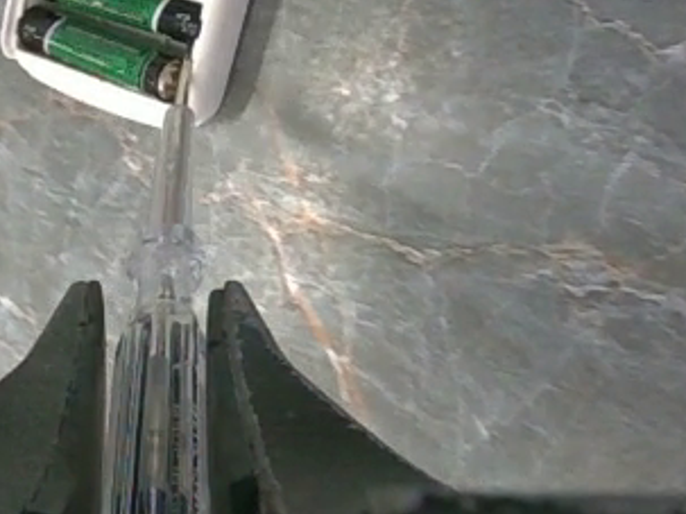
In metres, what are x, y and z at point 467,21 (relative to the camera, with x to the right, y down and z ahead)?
(0.023, -0.044, 0.188)

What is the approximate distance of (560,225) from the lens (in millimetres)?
187

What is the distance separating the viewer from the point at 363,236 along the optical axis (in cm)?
20.1

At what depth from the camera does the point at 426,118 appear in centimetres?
19.3

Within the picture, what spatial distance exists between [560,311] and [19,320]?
12.9cm

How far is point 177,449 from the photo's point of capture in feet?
0.359

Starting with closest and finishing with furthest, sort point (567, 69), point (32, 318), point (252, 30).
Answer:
point (567, 69) → point (252, 30) → point (32, 318)

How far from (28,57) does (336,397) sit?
0.099m

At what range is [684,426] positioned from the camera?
0.606 feet

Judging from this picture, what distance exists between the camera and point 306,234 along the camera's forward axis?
0.675 feet

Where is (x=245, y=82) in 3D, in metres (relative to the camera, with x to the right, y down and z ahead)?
(-0.021, -0.037, 0.206)

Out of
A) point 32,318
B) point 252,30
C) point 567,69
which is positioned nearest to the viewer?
point 567,69

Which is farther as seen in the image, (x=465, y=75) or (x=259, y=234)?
(x=259, y=234)

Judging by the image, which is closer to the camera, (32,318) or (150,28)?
(150,28)

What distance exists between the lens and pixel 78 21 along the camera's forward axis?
0.665 feet

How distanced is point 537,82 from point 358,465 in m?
0.117

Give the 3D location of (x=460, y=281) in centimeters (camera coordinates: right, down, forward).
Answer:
(2.2, 0.4, 19.6)

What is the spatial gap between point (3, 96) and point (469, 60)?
0.377ft

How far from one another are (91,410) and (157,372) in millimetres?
23

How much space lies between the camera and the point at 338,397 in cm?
20.8

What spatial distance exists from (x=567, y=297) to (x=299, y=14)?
0.247 ft

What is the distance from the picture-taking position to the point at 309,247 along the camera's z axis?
206 mm
